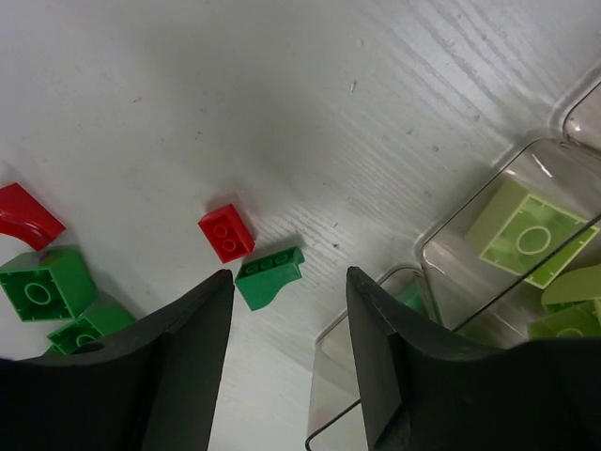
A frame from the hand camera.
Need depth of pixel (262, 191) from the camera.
About 17.2 cm.
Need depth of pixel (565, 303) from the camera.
About 16.2 cm.
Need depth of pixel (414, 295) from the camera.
About 17.6 cm.
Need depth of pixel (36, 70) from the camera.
About 15.7 cm.
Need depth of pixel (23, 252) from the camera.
About 19.9 cm.
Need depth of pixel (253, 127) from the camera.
About 16.0 cm.
